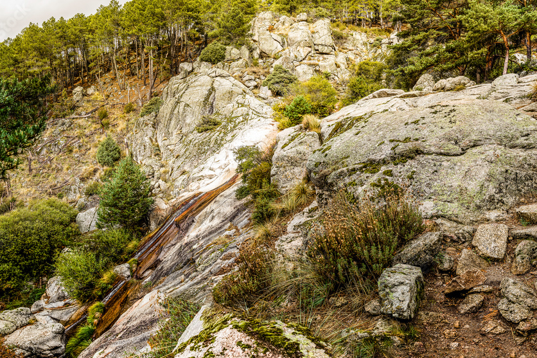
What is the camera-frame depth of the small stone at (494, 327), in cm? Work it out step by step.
Edges: (480, 329), (506, 331)
Real span parallel to the image plane ≈ 24.4 cm
Apparent span = sqrt((506 - 480)^2 + (331 - 329)^2) = 26 px
Focal length ≈ 290 px
Distance = focal length * real span / apparent span = 290 * 24.4 / 26 = 272.2 cm
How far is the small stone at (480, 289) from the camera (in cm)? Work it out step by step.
Edges: (469, 290), (493, 289)
Real span parallel to the image plane ≈ 26.2 cm
Apparent span = sqrt((493 - 469)^2 + (290 - 289)^2) = 24 px
Distance = focal length * real span / apparent span = 290 * 26.2 / 24 = 316.6 cm
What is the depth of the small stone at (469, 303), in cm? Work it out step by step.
Edges: (459, 304), (482, 304)
Real span parallel to the image plane ≈ 23.3 cm
Apparent span = 482 - 459 = 23 px
Distance = focal length * real span / apparent span = 290 * 23.3 / 23 = 293.8 cm
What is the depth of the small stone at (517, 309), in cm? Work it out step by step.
Edges: (497, 304), (531, 316)
Real span parallel to the image plane ≈ 33.8 cm
Apparent span = sqrt((531 - 497)^2 + (316 - 304)^2) = 36 px
Distance = focal length * real span / apparent span = 290 * 33.8 / 36 = 272.3 cm
